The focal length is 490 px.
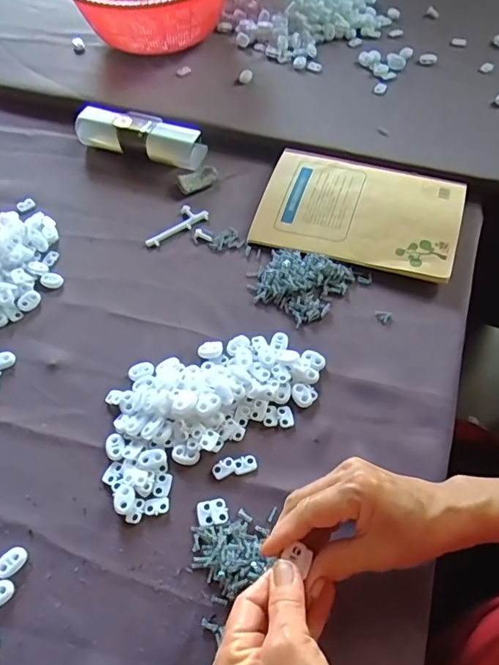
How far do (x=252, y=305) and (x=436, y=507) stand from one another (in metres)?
0.257

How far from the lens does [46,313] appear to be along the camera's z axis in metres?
0.492

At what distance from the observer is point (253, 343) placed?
1.483 feet

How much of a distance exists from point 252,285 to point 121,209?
196 millimetres

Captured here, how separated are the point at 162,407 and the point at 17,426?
0.129 m

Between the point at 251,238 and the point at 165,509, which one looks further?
the point at 251,238

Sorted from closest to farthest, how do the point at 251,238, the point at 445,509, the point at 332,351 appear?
the point at 445,509
the point at 332,351
the point at 251,238

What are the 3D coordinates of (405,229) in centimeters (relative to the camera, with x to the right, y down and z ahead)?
(16.1, -10.4, 49.8)

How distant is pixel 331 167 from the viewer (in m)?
0.565

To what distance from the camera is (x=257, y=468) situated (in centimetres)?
38.6

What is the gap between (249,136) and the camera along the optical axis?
2.001ft

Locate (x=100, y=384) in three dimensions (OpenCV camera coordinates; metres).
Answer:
(-0.132, 0.047, 0.441)

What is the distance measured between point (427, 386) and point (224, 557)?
8.71 inches

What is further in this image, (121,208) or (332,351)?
(121,208)

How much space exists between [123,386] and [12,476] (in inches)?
4.40

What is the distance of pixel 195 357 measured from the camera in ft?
1.461

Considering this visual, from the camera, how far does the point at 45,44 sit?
762 mm

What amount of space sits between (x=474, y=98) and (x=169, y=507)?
611 mm

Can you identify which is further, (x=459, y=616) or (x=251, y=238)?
(x=251, y=238)

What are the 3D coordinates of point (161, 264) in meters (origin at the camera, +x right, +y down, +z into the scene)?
(-0.091, -0.070, 0.518)

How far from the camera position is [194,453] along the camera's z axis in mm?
393

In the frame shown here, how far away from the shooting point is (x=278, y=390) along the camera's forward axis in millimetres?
417

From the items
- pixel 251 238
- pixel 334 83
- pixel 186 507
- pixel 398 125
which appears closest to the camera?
pixel 186 507
